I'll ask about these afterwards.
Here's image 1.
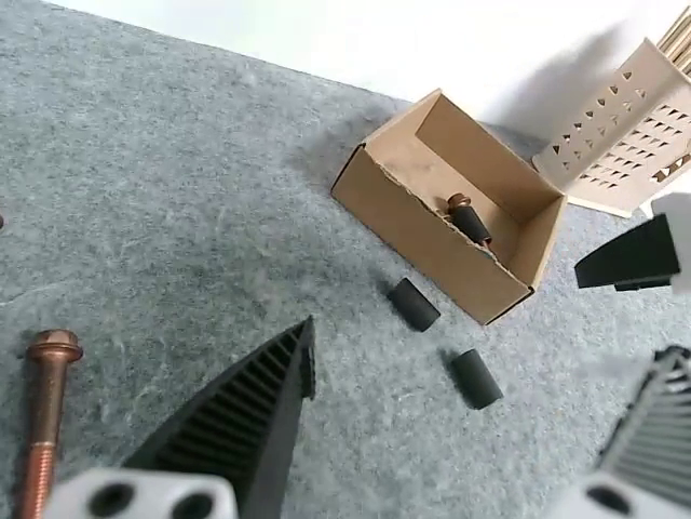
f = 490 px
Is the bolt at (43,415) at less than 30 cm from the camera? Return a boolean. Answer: True
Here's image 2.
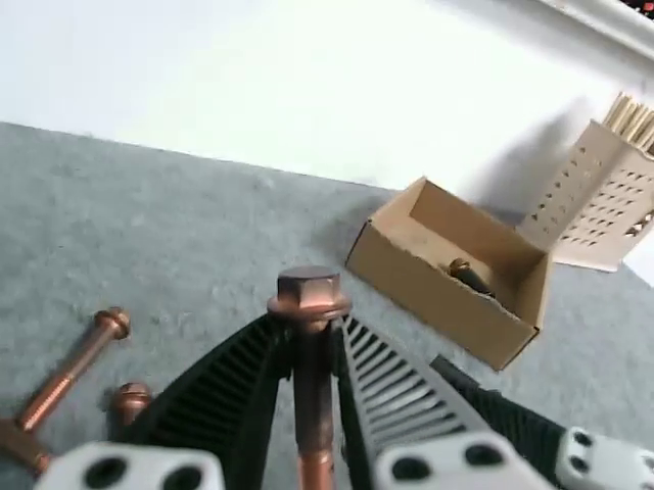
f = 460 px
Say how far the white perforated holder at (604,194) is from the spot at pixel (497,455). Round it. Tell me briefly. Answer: Looks like 53 cm.
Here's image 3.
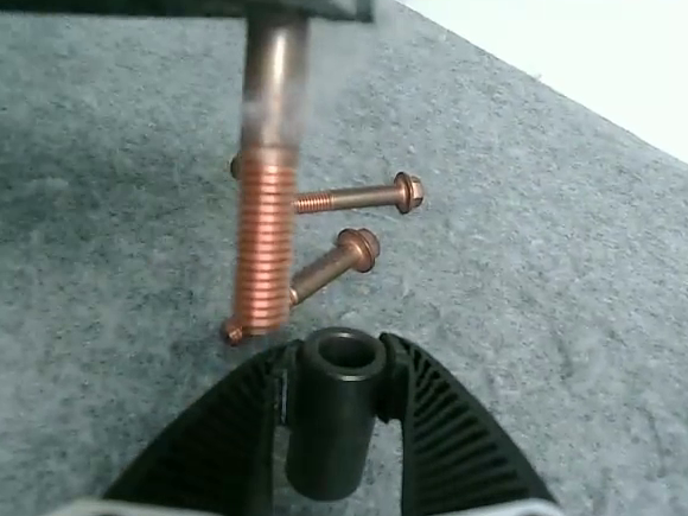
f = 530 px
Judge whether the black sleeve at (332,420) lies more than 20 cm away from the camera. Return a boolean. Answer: False
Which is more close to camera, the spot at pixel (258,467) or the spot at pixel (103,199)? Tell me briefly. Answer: The spot at pixel (258,467).
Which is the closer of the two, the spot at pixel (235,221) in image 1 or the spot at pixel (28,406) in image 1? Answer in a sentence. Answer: The spot at pixel (28,406) in image 1 is nearer the lens.
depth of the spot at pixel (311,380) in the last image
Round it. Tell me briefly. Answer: Looks like 11 cm.
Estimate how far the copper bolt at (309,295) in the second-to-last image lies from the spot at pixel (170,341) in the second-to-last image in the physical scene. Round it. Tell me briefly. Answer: Roughly 19 cm in a straight line.
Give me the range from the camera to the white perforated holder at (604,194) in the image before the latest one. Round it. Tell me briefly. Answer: Approximately 51 cm.
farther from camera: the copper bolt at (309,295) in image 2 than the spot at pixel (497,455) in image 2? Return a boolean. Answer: True
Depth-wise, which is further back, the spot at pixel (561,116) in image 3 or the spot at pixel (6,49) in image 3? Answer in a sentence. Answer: The more distant is the spot at pixel (561,116) in image 3.
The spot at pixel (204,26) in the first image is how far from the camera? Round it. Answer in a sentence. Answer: It's about 38 cm away.
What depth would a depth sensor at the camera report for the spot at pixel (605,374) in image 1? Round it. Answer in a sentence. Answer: I'd say 38 cm.
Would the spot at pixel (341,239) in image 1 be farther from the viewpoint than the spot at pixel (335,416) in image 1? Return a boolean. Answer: True
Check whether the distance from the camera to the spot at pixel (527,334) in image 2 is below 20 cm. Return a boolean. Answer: False
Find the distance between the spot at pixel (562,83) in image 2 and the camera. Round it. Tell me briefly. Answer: Roughly 53 cm from the viewpoint.
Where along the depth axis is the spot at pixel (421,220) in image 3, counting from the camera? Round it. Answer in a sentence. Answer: The depth is 26 cm.
